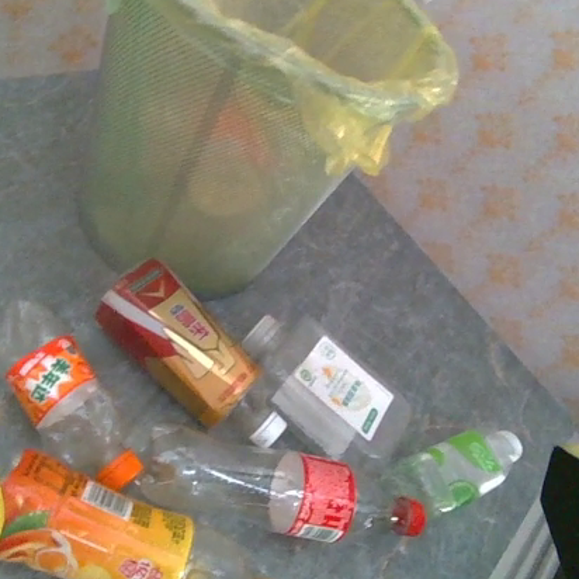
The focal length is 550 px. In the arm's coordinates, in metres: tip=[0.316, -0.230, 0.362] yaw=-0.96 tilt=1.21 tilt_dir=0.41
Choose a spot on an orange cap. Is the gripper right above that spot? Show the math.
Orange cap: at (124, 468)
Going straight down, the gripper lands: below the image
Error right in the image ≈ 0.037 m
Error up in the image ≈ 0.111 m
Image right, in the arm's axes = (cos(yaw), sin(yaw)) = (cos(-0.96), sin(-0.96)) = (0.574, -0.819)
Image up, in the arm's axes = (-sin(yaw), cos(yaw)) = (0.819, 0.574)
Move = error right · image right + error up · image up = 0.037 · (0.574, -0.819) + 0.111 · (0.819, 0.574) = (0.112, 0.033) m
New position = tip + move = (0.316, -0.230) + (0.112, 0.033) = (0.428, -0.197) m
Distance to move = √(0.112² + 0.033²) = 0.117 m
Lined up (within 0.02 m)? 0.117 ≥ 0.02, so no
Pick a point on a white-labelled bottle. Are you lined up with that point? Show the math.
White-labelled bottle: at (352, 419)
Going straight down, the gripper lands: below the image
Error right in the image ≈ 0.221 m
Error up in the image ≈ 0.178 m
Image right, in the arm's axes = (cos(yaw), sin(yaw)) = (cos(-0.96), sin(-0.96)) = (0.574, -0.819)
Image up, in the arm's axes = (-sin(yaw), cos(yaw)) = (0.819, 0.574)
Move = error right · image right + error up · image up = 0.221 · (0.574, -0.819) + 0.178 · (0.819, 0.574) = (0.273, -0.079) m
New position = tip + move = (0.316, -0.230) + (0.273, -0.079) = (0.589, -0.309) m
Distance to move = √(0.273² + (-0.079)²) = 0.284 m
Lined up (within 0.02 m)? 0.284 ≥ 0.02, so no
